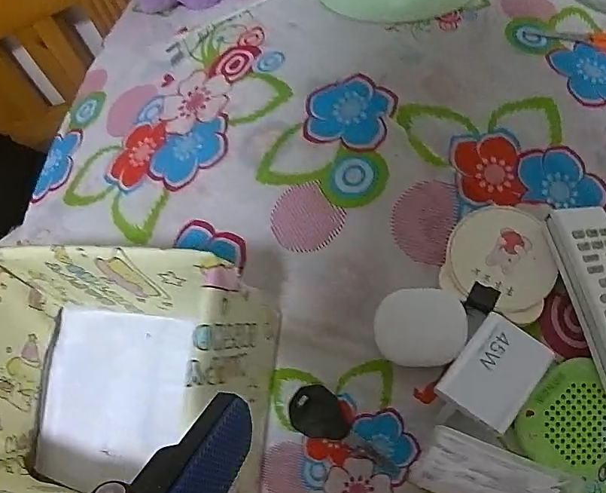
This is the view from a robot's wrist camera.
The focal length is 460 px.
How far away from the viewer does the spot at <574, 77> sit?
33.2 cm
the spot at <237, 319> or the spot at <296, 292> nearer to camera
the spot at <237, 319>
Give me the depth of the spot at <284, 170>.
34.9 cm
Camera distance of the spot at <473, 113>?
33.5 cm
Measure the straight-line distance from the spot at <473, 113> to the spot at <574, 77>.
10.7 cm
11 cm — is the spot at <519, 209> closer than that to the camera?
no
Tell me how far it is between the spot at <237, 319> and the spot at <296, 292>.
8.3 cm
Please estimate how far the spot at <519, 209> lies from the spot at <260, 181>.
19.0 cm
